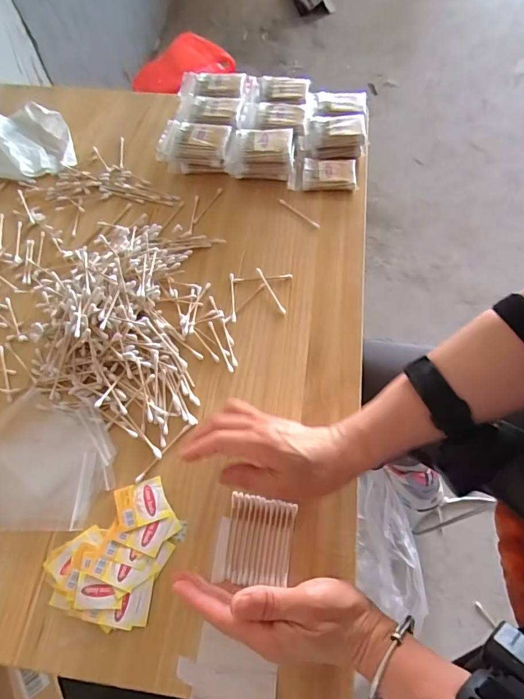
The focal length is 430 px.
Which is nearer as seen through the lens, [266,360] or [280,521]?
[280,521]

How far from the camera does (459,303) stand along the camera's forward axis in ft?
3.79

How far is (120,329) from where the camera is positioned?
46.5 cm

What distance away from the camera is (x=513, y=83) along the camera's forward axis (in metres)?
1.42

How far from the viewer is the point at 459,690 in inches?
10.32

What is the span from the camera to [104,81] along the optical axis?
1434 mm

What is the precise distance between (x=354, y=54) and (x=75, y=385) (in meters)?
1.51

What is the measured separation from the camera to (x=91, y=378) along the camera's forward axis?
0.46 m

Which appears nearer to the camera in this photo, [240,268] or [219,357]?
[219,357]

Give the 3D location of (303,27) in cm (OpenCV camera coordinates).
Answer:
(13.8, -107.0, 142.5)

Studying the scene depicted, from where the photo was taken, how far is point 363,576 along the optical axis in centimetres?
77.9

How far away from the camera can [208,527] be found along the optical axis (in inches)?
15.58

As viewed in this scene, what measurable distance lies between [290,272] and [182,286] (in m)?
0.13

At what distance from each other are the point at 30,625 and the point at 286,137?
23.88 inches

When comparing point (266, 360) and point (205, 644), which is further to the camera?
point (266, 360)

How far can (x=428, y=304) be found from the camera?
1160 millimetres

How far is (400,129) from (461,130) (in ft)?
0.66

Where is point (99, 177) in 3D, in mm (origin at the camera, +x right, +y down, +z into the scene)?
(-230, -244, 608)

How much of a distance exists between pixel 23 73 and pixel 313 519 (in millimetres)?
1207

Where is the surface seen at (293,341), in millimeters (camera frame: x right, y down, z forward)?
(36, -10, 490)

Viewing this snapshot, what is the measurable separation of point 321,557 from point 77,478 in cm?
23.9

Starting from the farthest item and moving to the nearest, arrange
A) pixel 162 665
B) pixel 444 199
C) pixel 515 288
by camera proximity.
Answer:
pixel 444 199 → pixel 515 288 → pixel 162 665

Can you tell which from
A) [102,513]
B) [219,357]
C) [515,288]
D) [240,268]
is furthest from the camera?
[515,288]
